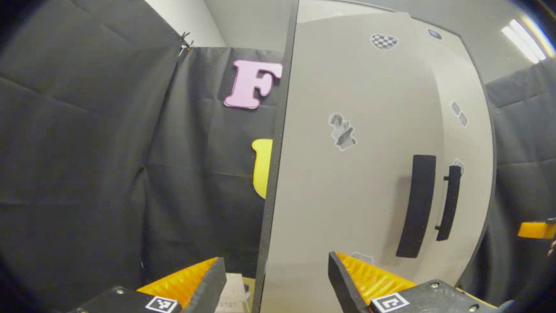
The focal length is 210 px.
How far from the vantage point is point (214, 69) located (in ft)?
3.479

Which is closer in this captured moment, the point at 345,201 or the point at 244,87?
the point at 345,201

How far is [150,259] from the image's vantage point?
777mm

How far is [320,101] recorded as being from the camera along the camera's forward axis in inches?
13.84

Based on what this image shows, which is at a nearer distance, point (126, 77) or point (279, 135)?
point (279, 135)

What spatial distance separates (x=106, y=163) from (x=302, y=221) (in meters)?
0.832

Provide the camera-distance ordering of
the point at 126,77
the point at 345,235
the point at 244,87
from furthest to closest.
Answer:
the point at 244,87 → the point at 126,77 → the point at 345,235

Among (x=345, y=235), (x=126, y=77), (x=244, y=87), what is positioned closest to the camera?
(x=345, y=235)

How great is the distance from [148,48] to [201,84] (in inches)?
16.65

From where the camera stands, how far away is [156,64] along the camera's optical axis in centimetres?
90.0

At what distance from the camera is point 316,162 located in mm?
337

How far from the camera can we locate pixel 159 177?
2.899 ft

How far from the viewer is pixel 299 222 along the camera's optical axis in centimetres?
33.3

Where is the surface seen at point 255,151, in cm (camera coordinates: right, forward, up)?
(-11.1, 98.2, 3.0)

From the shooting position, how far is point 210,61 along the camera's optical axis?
3.521 feet

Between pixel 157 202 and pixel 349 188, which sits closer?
pixel 349 188

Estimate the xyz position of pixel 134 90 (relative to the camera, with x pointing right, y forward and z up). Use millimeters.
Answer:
(-706, 772, 372)

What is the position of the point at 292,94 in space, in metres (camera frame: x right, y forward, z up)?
(0.029, 0.379, 0.138)

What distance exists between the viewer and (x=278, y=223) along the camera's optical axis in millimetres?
349

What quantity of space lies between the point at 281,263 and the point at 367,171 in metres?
0.243

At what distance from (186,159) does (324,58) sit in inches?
32.50

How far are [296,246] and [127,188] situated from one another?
84.4cm

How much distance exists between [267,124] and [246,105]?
16.4 centimetres
